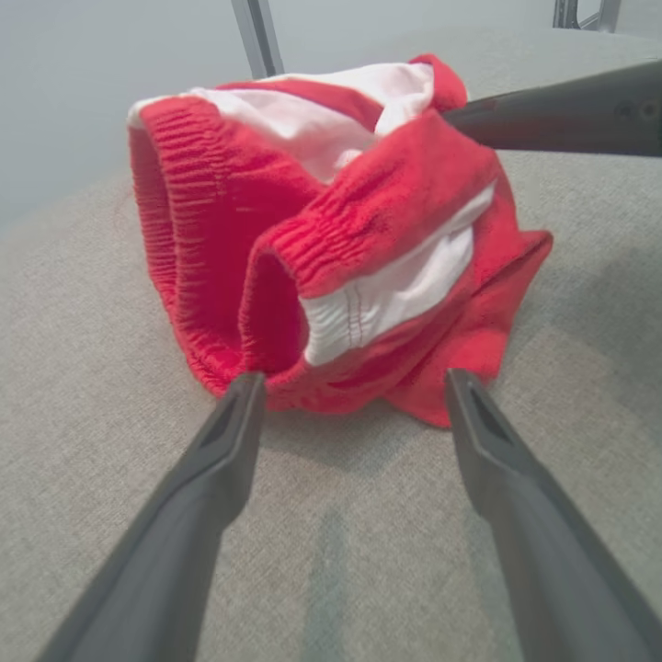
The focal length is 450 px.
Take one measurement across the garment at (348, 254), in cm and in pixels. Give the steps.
Actual span: about 11.5 cm
Endpoints: (323, 75), (370, 401)
Apparent span = sqrt((370 - 323)^2 + (401 - 75)^2) = 329 px
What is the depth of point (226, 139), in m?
0.129
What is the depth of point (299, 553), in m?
0.141
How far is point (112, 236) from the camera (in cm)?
27.4
